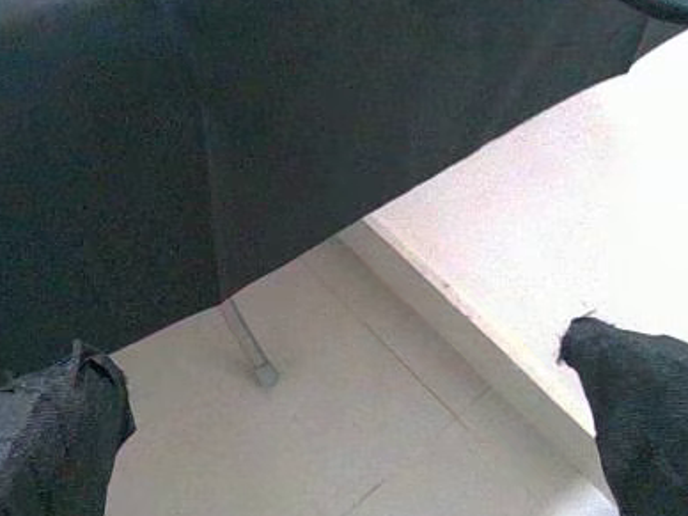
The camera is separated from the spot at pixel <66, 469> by 8 cm.
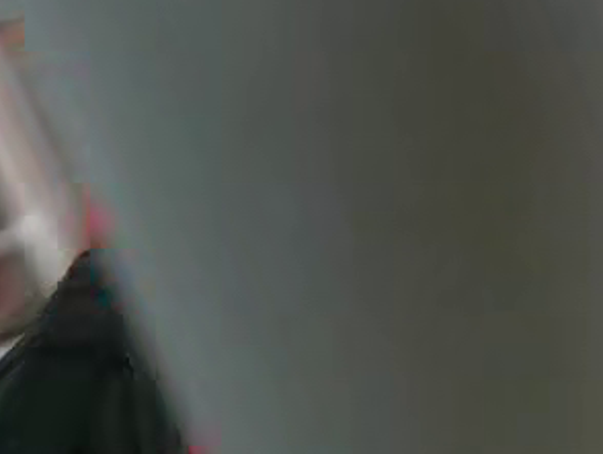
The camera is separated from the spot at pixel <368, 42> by 4 cm.
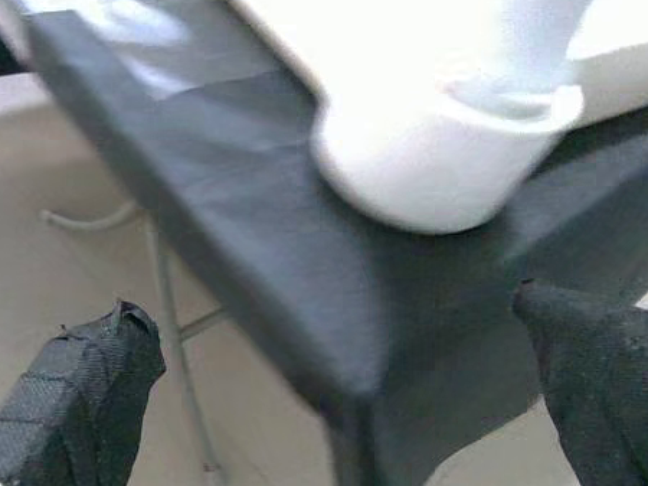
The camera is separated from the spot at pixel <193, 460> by 77 cm.
